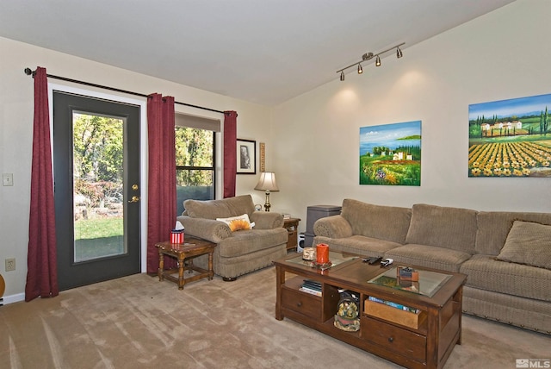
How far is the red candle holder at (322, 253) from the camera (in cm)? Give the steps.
Edge pixels: (321, 243), (322, 264)
True size ≈ 17.6 cm
Size in pixels = √((322 − 321)² + (264 − 243)²) = 21 px
Focal length ≈ 310 px
Distance = focal length × true size / size in pixels = 310 × 17.6 / 21 = 259.8 cm
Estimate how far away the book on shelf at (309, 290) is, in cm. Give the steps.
Edge pixels: (299, 289), (321, 289)
True size ≈ 17.7 cm
Size in pixels = 321 − 299 = 22 px
Distance = focal length × true size / size in pixels = 310 × 17.7 / 22 = 249.4 cm
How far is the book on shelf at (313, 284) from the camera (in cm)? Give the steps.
Edge pixels: (302, 282), (321, 287)
True size ≈ 15.2 cm
Size in pixels = √((321 − 302)² + (287 − 282)²) = 20 px
Distance = focal length × true size / size in pixels = 310 × 15.2 / 20 = 235.6 cm
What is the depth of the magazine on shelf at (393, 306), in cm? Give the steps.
Edge pixels: (367, 297), (419, 312)
True size ≈ 33.8 cm
Size in pixels = √((419 − 367)² + (312 − 297)²) = 54 px
Distance = focal length × true size / size in pixels = 310 × 33.8 / 54 = 194.0 cm
